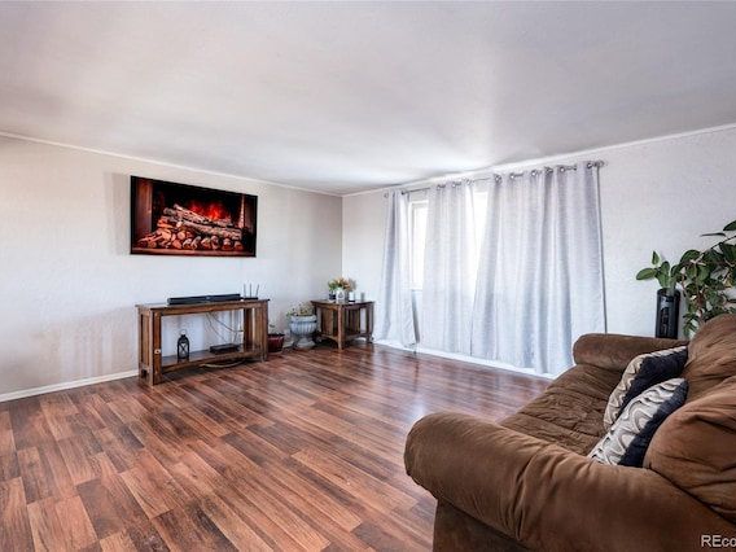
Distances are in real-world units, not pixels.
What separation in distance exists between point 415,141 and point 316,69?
1.40 meters

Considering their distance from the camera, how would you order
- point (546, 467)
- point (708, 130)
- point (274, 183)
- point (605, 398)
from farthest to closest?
point (274, 183) → point (708, 130) → point (605, 398) → point (546, 467)

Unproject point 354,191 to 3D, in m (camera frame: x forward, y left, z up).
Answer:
(5.57, 0.20, 1.29)

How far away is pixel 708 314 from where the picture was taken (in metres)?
2.76

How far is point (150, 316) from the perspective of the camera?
3555 mm

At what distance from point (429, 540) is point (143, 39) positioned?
267 cm

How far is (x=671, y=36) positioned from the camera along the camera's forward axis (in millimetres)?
1722

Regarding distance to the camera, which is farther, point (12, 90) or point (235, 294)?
point (235, 294)

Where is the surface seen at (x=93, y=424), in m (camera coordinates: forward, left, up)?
(2.70, 2.01, -1.09)

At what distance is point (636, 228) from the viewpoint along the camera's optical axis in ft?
10.8

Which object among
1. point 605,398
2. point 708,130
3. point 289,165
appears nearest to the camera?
point 605,398

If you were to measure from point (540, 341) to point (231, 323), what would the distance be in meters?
3.63

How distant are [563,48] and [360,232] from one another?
408 centimetres

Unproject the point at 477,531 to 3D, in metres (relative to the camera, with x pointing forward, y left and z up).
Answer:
(1.05, -0.32, -0.74)

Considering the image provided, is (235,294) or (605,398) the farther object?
(235,294)

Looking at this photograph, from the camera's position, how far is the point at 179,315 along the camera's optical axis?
4133 mm

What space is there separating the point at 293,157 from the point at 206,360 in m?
2.34

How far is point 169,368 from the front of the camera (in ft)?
12.1

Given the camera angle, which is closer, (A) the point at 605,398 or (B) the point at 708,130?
(A) the point at 605,398

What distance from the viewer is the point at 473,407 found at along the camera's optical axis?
3025mm

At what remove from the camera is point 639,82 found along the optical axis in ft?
7.07

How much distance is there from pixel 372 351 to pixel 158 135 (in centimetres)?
345

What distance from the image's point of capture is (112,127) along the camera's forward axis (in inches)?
117
